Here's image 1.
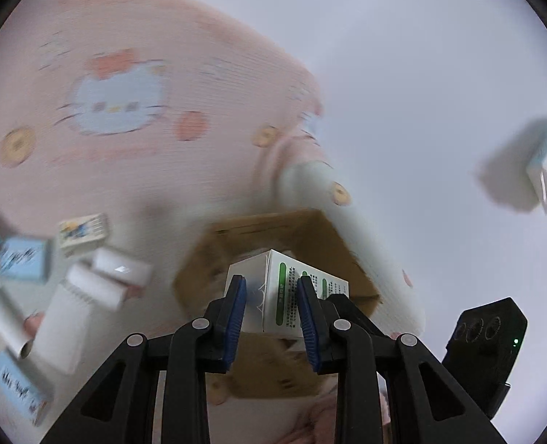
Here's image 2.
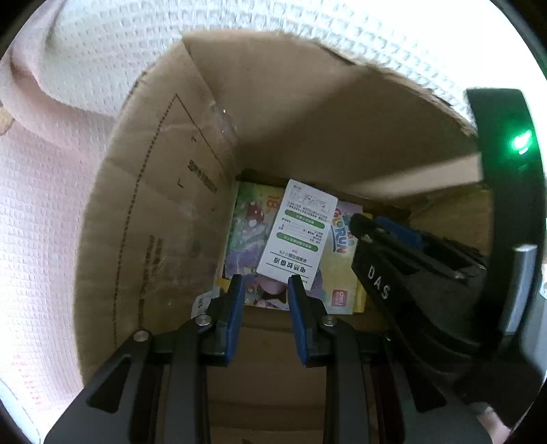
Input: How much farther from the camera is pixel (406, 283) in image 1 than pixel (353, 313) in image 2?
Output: 20.7cm
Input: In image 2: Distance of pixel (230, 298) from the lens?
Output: 9.6cm
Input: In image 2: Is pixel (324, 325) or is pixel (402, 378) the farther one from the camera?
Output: pixel (324, 325)
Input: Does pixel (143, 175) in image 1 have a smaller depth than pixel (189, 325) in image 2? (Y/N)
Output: N
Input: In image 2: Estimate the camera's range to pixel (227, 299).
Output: 9.5cm
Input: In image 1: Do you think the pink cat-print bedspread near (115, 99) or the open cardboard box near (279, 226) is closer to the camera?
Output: the pink cat-print bedspread
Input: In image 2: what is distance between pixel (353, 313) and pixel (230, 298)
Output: 20.5cm
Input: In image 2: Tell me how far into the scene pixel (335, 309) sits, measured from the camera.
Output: 23.1cm
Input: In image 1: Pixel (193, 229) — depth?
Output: 47.7cm
